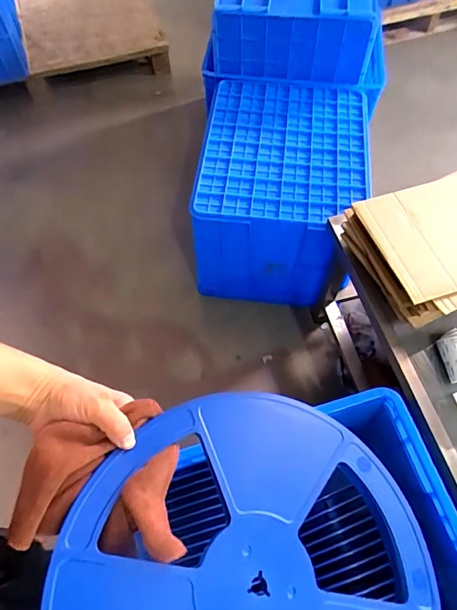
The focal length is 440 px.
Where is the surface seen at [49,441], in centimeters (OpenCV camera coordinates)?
(-15.4, 11.7, 37.5)

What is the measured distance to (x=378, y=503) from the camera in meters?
0.414

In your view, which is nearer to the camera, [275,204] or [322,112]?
[275,204]

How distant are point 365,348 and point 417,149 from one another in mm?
806

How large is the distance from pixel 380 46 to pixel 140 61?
1.022 metres

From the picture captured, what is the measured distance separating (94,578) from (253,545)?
0.418 feet

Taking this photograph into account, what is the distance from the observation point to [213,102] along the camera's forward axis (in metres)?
1.254

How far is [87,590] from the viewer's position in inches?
13.03

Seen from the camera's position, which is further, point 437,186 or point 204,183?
point 204,183

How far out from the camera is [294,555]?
0.371 meters

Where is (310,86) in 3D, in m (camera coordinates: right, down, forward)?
(0.251, -0.664, 1.333)

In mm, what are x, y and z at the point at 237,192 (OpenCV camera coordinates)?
(24, -291, 1138)

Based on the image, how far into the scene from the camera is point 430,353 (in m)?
0.855

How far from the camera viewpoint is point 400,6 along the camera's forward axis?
1.937 meters

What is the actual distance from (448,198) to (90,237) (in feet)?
3.968

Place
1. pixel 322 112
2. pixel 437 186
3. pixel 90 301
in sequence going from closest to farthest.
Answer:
1. pixel 437 186
2. pixel 322 112
3. pixel 90 301

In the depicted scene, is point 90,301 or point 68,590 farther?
point 90,301

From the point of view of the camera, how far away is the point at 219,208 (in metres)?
1.113

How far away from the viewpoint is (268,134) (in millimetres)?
1236

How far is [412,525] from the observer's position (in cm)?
41.1

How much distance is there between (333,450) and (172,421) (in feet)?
0.521

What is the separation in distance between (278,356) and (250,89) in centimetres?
80.7

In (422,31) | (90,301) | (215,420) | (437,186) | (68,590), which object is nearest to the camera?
(68,590)
